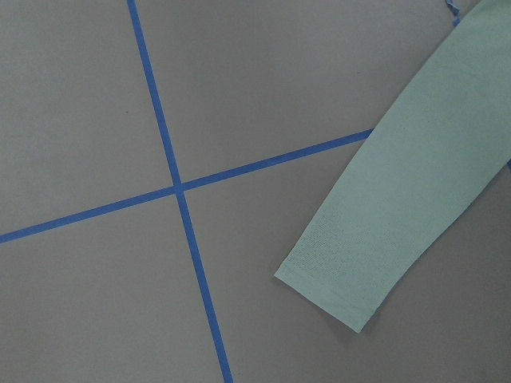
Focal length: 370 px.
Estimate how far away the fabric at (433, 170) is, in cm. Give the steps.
Real size ≈ 14.2 cm
Edges: (377, 126), (471, 201)
Apparent size = sqrt((471 - 377)^2 + (201 - 126)^2) = 120 px
Distance = focal length * real size / apparent size = 370 * 14.2 / 120 = 43.8 cm
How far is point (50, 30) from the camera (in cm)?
48.9
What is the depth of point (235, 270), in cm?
44.1
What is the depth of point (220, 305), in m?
0.437
